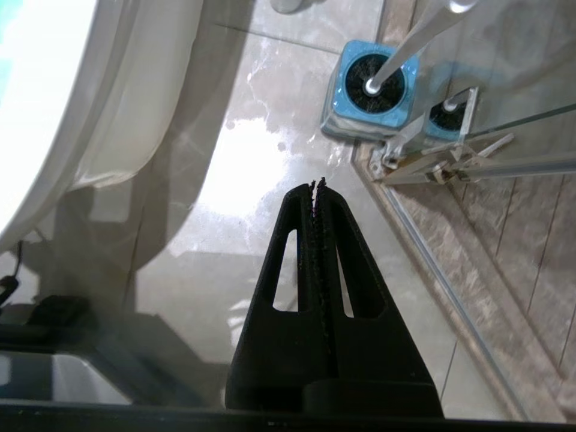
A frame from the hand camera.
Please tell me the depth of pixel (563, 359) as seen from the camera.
Approximately 0.693 m.
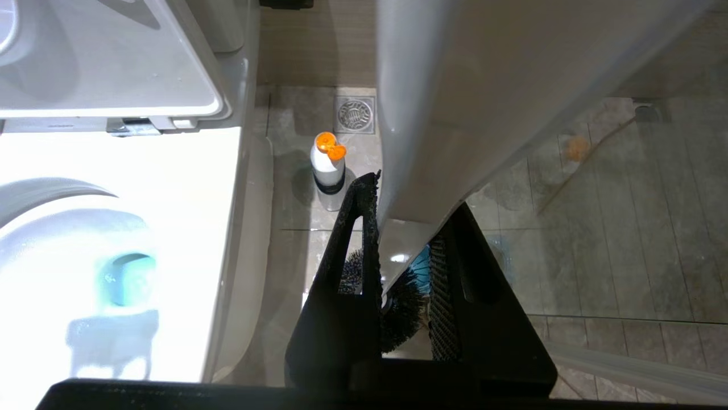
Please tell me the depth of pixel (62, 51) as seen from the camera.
Approximately 0.338 m.
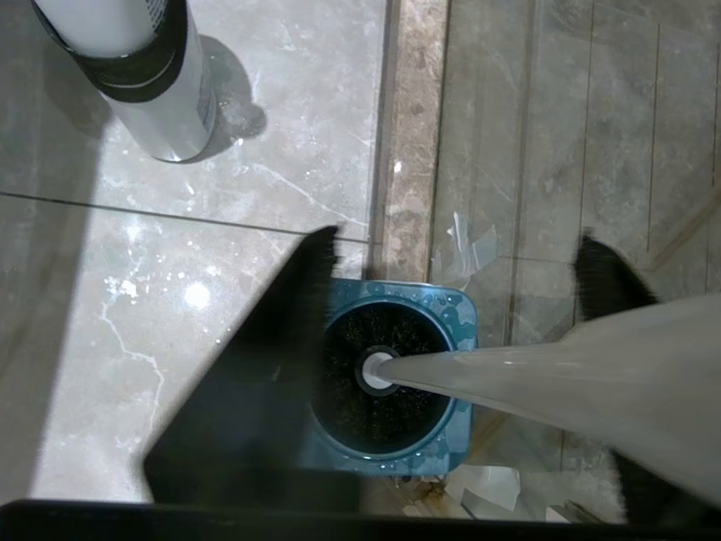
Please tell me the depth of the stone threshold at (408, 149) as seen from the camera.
Approximately 0.416 m.
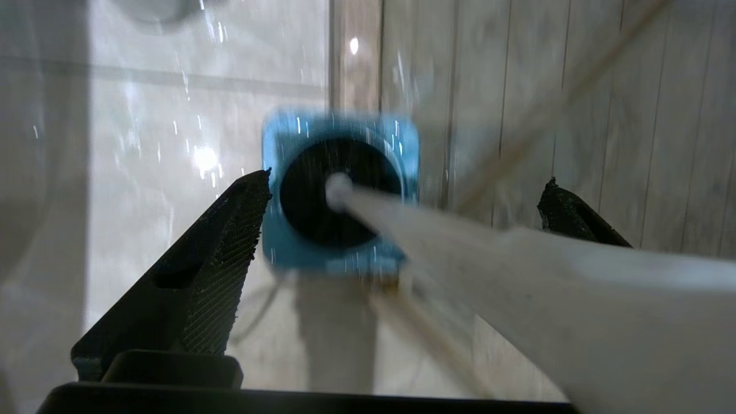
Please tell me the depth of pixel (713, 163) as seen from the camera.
Approximately 0.539 m.
